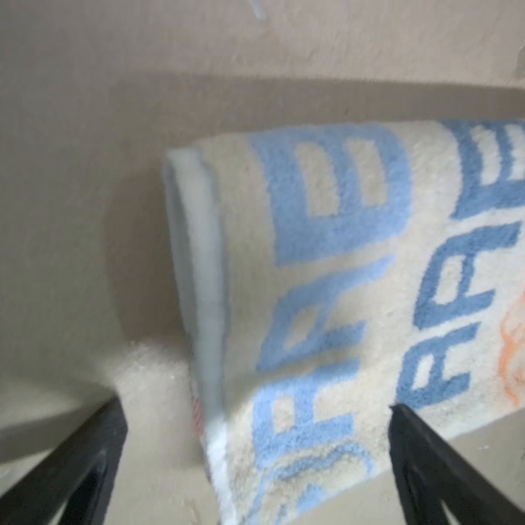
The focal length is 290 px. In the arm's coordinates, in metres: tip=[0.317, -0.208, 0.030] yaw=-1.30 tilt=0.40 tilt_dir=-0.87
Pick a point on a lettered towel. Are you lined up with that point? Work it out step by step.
Lettered towel: pixel (352, 295)
Going straight down, the gripper lands at: (252, 416)
Error right in the picture ≈ 0.032 m
Error up in the picture ≈ 0.037 m
Picture right, in the arm's axes = (cos(yaw), sin(yaw)) = (cos(-1.30), sin(-1.30)) = (0.267, -0.964)
Picture up, in the arm's axes = (-sin(yaw), cos(yaw)) = (0.964, 0.267)
Move = error right * picture right + error up * picture up = 0.032 * (0.267, -0.964) + 0.037 * (0.964, 0.267) = (0.044, -0.021) m
New position = tip + move = (0.317, -0.208) + (0.044, -0.021) = (0.361, -0.229) m
Length of the move = sqrt(0.044^2 + (-0.021)^2) = 0.049 m
Lined up (within 0.02 m)? 0.049 >= 0.02, so no
